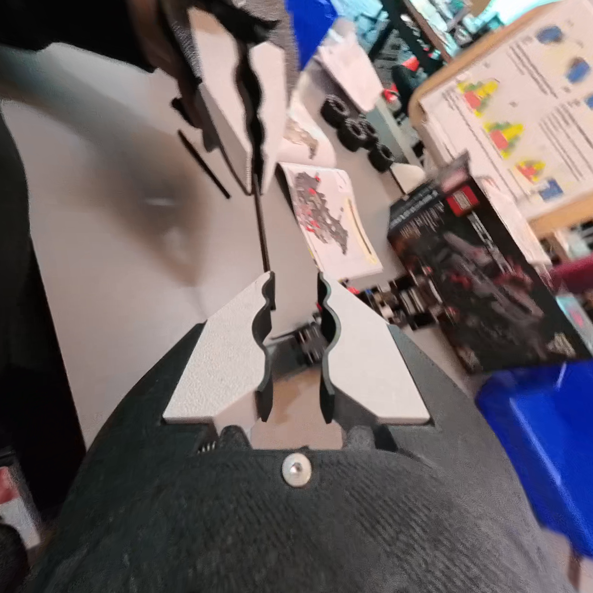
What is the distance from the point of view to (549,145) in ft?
1.24

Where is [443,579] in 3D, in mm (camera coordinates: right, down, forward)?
(22, 43, 38)

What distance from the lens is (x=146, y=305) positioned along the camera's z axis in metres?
0.20

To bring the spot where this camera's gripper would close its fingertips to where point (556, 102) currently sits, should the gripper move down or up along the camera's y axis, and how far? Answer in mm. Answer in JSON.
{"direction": "up", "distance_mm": 276}

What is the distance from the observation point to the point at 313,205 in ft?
1.14

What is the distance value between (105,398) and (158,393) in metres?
0.14

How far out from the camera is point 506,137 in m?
0.40

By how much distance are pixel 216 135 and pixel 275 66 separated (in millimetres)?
68

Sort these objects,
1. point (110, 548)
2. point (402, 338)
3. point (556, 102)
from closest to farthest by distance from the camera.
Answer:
point (110, 548) → point (402, 338) → point (556, 102)

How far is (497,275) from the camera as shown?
1.077ft

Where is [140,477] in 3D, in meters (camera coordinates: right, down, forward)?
(-0.033, 0.038, 0.052)

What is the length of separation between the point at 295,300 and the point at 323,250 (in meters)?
0.10

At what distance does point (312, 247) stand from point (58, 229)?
24.3 cm

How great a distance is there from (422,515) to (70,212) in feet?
0.90

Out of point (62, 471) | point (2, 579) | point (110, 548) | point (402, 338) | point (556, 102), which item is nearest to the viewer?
point (110, 548)

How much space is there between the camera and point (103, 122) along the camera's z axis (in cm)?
24.1

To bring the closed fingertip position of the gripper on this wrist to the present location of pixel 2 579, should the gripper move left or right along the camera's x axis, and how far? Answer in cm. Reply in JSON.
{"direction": "left", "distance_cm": 17.0}

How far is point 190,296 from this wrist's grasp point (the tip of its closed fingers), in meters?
0.12

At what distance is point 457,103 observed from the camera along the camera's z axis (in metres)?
0.43

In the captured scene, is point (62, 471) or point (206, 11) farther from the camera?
point (62, 471)

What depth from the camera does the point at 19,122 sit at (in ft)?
0.67

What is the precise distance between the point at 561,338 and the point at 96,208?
1.673ft

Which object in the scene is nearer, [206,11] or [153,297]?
[206,11]

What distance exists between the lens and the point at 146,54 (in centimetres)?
19.8

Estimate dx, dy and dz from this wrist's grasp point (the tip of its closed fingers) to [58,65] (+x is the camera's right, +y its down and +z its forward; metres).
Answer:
(-0.228, -0.207, 0.086)

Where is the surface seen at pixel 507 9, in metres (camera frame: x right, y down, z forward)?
(2.796, -3.803, 3.300)

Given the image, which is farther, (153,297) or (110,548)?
(153,297)
